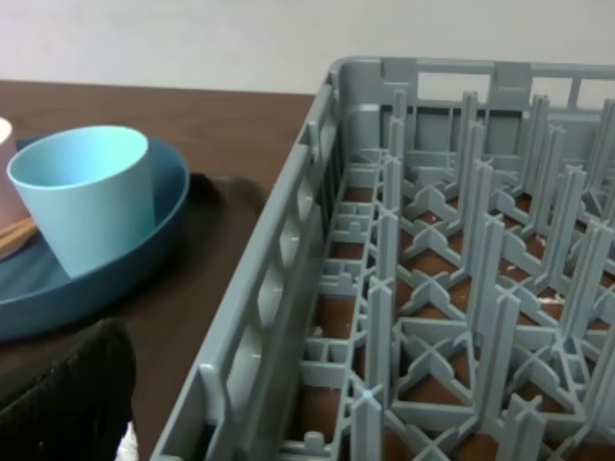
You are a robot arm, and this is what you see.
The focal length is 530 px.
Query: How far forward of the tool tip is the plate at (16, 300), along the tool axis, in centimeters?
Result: 14 cm
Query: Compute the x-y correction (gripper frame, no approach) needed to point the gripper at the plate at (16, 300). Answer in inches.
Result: left by 7 in, down by 4 in
